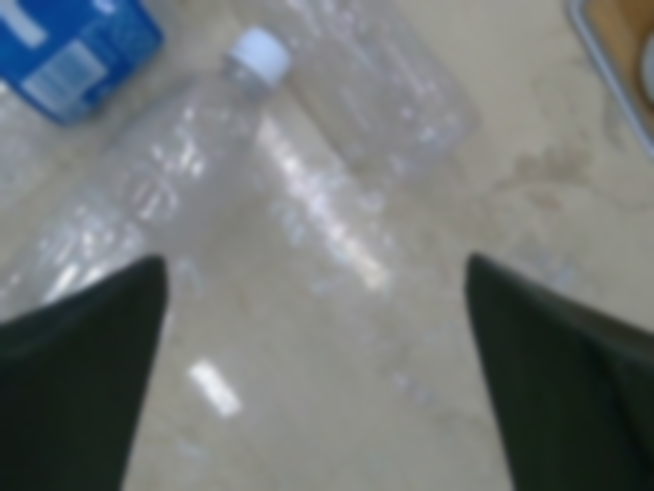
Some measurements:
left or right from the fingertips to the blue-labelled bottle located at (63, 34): left
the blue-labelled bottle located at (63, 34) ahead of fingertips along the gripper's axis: 4.8 inches
